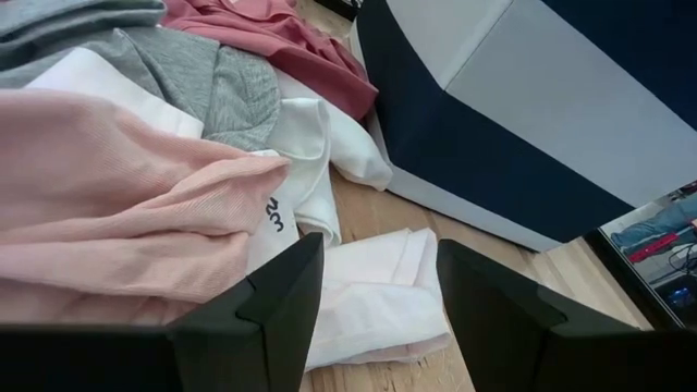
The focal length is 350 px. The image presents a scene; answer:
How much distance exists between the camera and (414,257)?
0.211 metres

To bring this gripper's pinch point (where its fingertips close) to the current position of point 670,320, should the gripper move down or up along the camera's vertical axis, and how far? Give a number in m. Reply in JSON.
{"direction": "down", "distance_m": 0.117}

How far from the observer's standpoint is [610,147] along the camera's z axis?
24.3 centimetres

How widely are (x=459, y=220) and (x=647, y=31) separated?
7.01 inches

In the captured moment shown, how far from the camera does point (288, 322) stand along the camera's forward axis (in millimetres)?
66

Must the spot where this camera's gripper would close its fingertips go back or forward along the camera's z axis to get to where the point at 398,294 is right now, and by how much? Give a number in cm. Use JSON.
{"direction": "forward", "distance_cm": 6.2}

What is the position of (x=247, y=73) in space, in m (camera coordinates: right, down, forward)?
(-0.054, -0.069, 0.195)

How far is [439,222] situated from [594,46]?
15.8 centimetres

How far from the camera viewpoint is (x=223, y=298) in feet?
0.210

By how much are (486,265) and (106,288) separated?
9.1 centimetres

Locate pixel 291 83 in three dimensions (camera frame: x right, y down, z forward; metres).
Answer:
(-0.034, -0.071, 0.218)

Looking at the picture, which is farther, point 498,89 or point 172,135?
point 498,89

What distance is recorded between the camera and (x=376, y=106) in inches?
11.53

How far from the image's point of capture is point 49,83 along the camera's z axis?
11.6cm

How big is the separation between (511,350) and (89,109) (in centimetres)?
12.0

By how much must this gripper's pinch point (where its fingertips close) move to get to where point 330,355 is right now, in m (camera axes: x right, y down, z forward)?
(-0.017, 0.044, 0.030)

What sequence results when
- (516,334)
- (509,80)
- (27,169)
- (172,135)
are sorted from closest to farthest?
(516,334) → (27,169) → (172,135) → (509,80)

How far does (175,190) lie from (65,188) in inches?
1.07

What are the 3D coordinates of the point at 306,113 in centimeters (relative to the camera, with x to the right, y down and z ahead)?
(-2.1, -4.4, 18.6)

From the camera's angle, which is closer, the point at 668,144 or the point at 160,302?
the point at 160,302

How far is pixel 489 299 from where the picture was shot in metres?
0.074

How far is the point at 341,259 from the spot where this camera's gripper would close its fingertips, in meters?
0.080

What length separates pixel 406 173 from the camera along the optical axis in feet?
0.851

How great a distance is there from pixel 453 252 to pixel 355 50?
35.6 centimetres

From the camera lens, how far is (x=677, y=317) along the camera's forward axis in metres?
0.387

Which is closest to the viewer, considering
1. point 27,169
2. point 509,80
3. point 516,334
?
point 516,334
